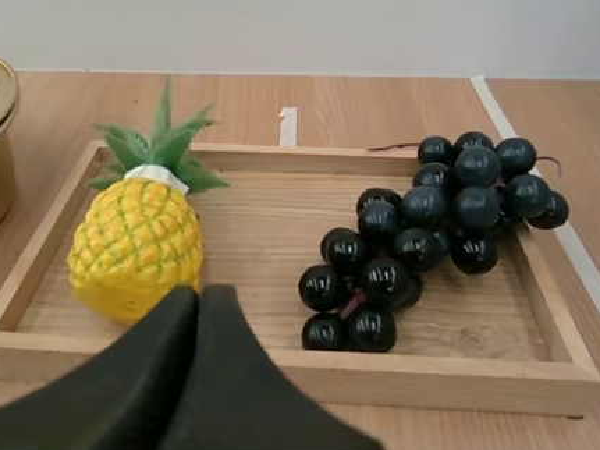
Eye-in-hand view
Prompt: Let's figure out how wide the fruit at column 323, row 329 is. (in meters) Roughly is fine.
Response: 0.02

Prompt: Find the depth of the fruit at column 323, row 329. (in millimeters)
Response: 234

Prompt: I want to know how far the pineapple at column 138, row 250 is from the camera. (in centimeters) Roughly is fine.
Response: 22

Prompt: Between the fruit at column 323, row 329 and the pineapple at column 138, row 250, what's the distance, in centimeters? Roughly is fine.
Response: 9

